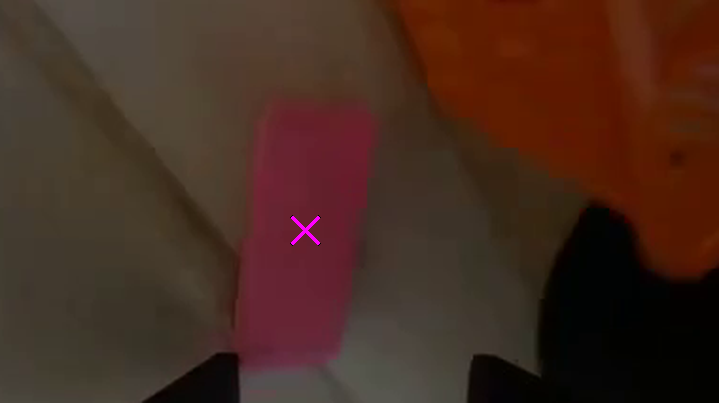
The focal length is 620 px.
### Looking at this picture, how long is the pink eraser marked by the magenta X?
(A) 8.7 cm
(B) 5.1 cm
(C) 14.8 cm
B

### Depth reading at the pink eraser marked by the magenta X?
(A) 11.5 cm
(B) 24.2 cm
A

